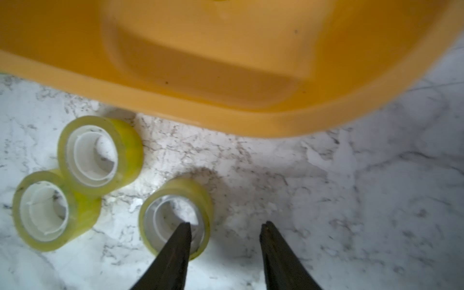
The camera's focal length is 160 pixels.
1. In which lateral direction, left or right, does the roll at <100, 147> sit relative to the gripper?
Left.
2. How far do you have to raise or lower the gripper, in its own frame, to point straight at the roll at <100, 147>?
Up 3.2 cm.
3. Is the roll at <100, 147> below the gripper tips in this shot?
No.
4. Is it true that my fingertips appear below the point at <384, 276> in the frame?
No.
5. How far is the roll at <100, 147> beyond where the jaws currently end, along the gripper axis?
4.0 cm.
